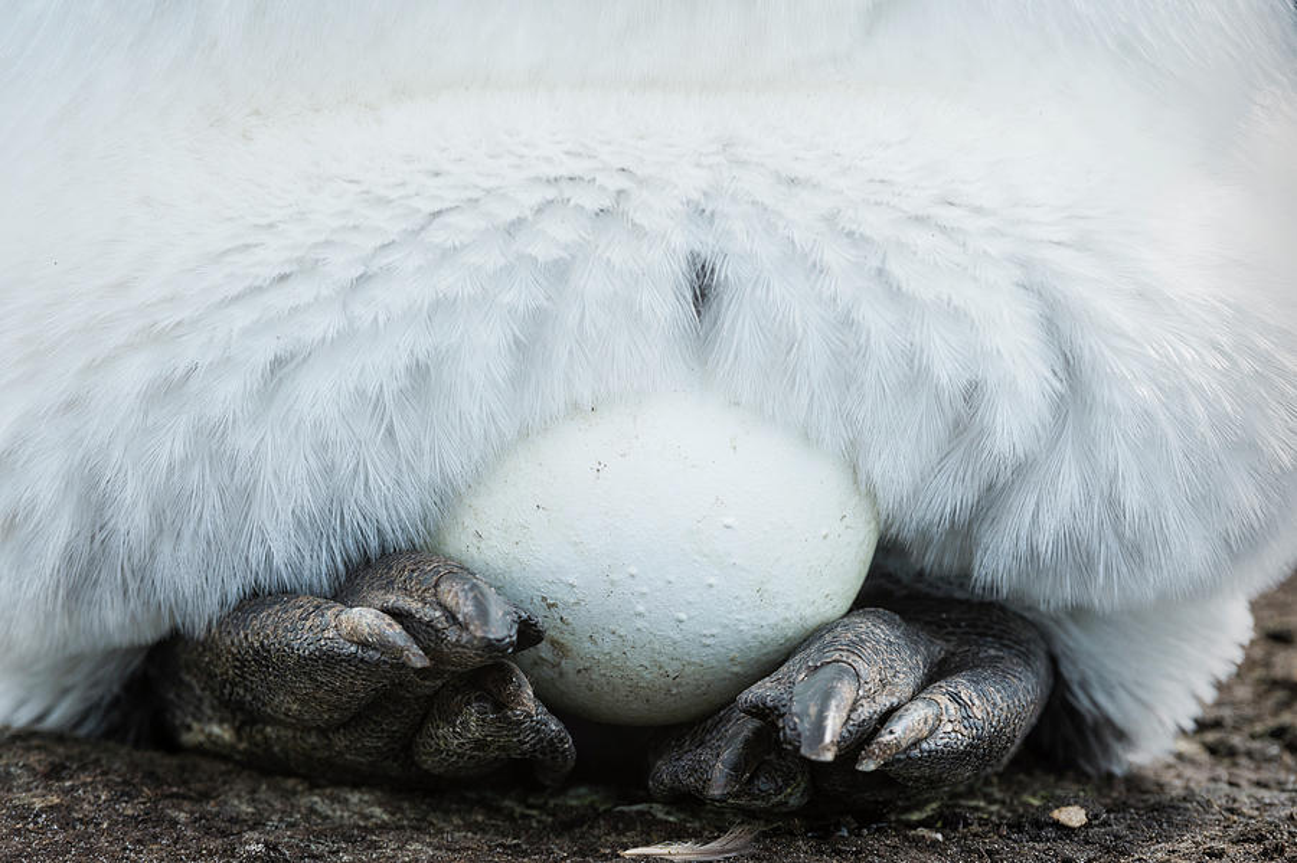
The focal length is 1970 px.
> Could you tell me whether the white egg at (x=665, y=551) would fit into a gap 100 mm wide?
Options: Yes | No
Yes
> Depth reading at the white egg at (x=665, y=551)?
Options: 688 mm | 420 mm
420 mm
